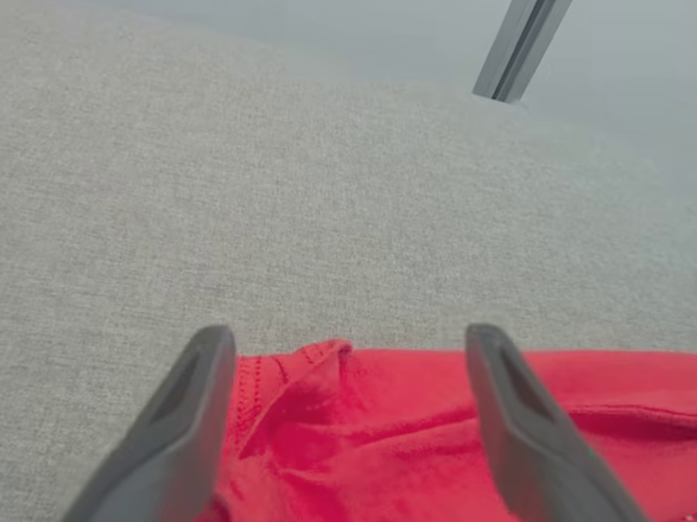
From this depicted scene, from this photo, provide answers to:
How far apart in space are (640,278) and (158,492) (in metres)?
0.272

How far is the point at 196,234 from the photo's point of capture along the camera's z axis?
22.8cm

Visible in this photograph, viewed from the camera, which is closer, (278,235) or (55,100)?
(278,235)

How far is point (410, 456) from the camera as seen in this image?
160 millimetres

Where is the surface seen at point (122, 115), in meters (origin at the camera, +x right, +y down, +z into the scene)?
(-0.104, -0.068, 0.279)

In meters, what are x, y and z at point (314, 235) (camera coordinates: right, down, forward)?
(-0.014, -0.010, 0.245)

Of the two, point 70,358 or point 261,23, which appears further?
point 261,23

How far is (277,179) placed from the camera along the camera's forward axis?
0.267 meters

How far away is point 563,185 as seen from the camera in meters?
0.337

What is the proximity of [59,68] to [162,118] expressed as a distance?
6.5 cm

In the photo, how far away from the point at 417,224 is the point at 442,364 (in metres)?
0.091

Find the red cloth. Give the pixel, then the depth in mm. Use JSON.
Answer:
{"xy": [361, 513], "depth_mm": 144}

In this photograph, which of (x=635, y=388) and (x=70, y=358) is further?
(x=635, y=388)

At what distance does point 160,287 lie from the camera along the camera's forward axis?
205 millimetres

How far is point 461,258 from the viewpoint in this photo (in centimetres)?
25.8

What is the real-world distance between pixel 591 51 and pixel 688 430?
0.663 m

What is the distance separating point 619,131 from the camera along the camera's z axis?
0.810 meters

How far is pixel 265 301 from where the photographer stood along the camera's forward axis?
21.1 cm
